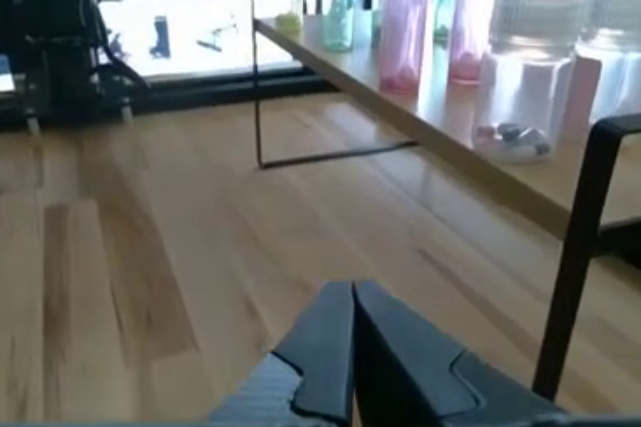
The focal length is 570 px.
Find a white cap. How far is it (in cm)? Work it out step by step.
Location: (535, 20)
Endpoints: (494, 13), (579, 22)
Size in pixels = √((579 - 494)² + (22 - 13)²) = 85 px
Real size ≈ 3.0 cm
Depth = focal length × real size / size in pixels = 570 × 3.0 / 85 = 20.1 cm
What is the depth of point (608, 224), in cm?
18.5
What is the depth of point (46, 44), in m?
0.65
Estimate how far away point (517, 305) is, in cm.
38.0
